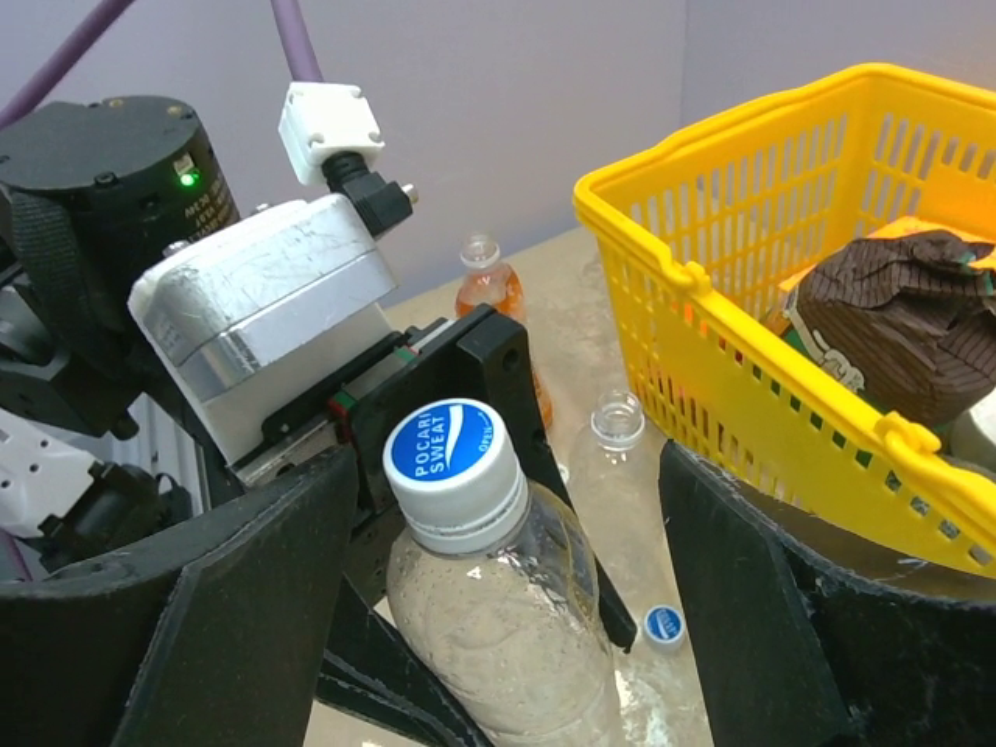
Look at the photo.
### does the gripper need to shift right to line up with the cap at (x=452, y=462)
no

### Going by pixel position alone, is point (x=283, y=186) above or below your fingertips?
above

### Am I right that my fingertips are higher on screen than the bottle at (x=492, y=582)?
yes

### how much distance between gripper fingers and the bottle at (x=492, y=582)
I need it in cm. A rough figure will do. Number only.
3

